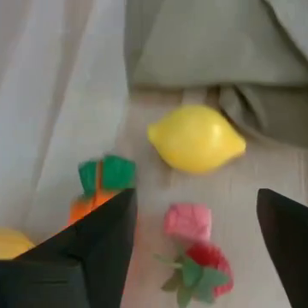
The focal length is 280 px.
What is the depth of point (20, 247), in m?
0.138
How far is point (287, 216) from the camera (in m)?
0.084
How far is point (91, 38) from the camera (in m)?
0.222
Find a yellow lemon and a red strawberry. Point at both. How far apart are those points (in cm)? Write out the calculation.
Yellow lemon: pixel (195, 139), depth ≈ 16.3 cm
Red strawberry: pixel (201, 261), depth ≈ 15.0 cm
Gap in the image plane ≈ 6.7 cm
Depth gap = 16.3 - 15.0 = 1.3 cm
Distance = √(gap in the image plane² + depth gap²) = √(6.7² + 1.3²) = 6.8 cm
